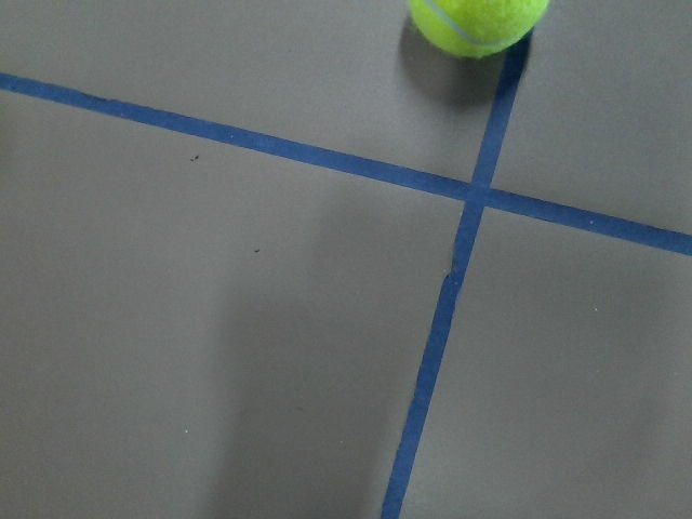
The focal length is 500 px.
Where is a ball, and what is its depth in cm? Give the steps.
Pixel: (465, 27)
Edges: (418, 29), (531, 29)
Span in pixels = 531 − 418 = 113 px
Physical span ≈ 5.1 cm
Distance = focal length × physical span / span in pixels = 500 × 5.1 / 113 = 22.6 cm
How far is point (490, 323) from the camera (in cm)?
26.5
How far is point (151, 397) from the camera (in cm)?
29.3
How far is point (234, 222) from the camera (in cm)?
28.6
